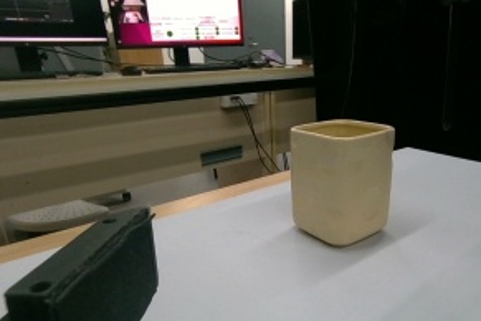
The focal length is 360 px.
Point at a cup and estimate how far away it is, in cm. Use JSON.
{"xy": [341, 149], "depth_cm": 30.9}
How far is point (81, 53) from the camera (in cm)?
170.0
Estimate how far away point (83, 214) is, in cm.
167.9
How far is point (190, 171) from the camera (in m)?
1.564
